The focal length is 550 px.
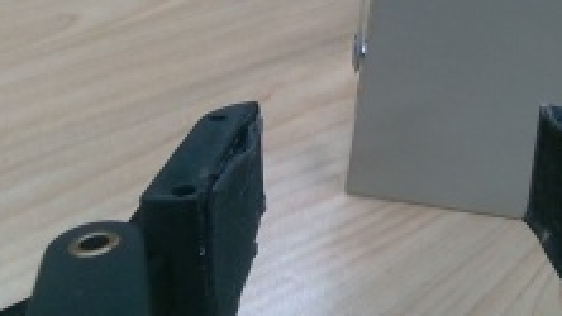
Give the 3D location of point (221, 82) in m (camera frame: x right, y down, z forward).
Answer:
(-0.024, -0.032, 0.230)

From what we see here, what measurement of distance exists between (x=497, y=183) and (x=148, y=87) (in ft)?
0.46

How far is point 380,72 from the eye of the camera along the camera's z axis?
0.533ft

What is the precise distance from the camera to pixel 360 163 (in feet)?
0.60

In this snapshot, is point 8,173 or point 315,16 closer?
point 8,173

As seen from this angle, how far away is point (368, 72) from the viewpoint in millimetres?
163

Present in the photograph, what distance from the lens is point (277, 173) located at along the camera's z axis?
19.7cm

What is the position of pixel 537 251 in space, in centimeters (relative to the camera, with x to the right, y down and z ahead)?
(8.5, 3.1, 17.5)

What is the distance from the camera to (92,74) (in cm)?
23.1

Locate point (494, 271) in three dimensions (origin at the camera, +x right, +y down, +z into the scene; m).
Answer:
(0.068, 0.036, 0.170)

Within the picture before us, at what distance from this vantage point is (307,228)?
181 millimetres

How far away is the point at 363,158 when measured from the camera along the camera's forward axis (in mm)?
182

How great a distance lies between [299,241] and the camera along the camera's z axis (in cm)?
17.8

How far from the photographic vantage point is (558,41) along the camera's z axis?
14.6 centimetres

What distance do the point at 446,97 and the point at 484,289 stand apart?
0.197 ft

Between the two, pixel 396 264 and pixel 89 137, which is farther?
pixel 89 137

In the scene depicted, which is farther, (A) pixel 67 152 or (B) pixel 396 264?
(A) pixel 67 152

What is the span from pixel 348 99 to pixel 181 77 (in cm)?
7.0

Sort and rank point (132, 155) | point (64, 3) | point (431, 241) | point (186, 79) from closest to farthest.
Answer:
point (431, 241)
point (132, 155)
point (186, 79)
point (64, 3)

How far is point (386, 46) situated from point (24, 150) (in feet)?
0.43

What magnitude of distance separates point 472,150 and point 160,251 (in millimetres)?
125

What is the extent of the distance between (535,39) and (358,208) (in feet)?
0.26

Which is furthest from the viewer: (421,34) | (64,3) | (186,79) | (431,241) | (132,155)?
(64,3)
